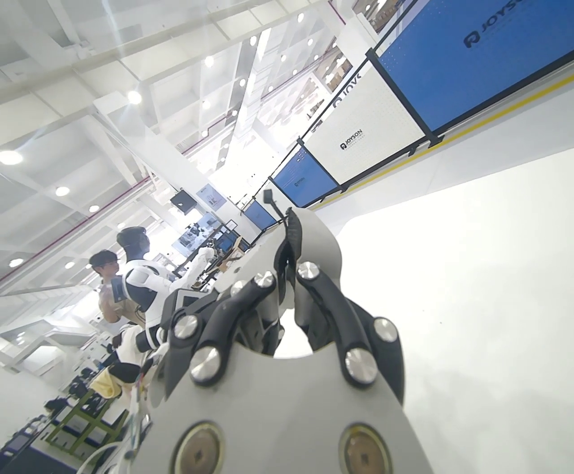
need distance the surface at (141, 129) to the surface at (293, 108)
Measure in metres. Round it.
My estimate is 4.02m.

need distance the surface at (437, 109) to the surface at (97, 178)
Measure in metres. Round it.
My estimate is 6.11m.

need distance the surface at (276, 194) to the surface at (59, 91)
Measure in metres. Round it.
My estimate is 3.59m.

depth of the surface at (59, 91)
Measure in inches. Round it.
Roughly 111in from the viewpoint.

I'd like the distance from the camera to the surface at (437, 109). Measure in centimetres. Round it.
185cm from the camera.

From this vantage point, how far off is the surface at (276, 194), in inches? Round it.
164in.

